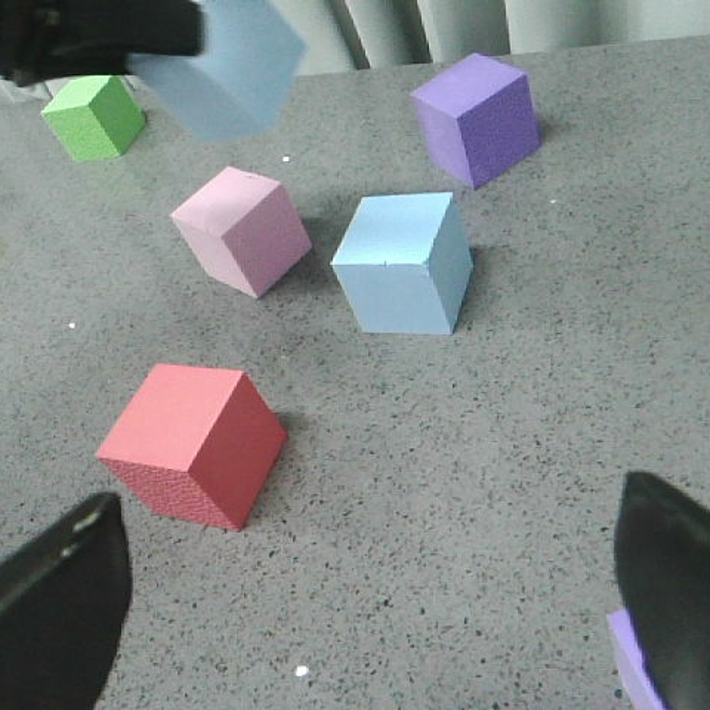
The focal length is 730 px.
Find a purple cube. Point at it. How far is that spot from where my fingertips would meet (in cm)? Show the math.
Where the fingertips would meet: pixel (383, 537), depth ≈ 11.7 cm
Purple cube: pixel (474, 110), depth ≈ 48.3 cm
Ahead = object depth - fingertip depth = 48.3 - 11.7 = 36.6 cm
Right of the fingertips ≈ 6.9 cm
Down from the fingertips ≈ -18.3 cm
Total distance = √(ahead² + right² + down²) = √(36.6² + 6.9² + (-18.3)²) = 41.5 cm
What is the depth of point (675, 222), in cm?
43.9
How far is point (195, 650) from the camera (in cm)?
34.8
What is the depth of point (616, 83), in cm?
55.6
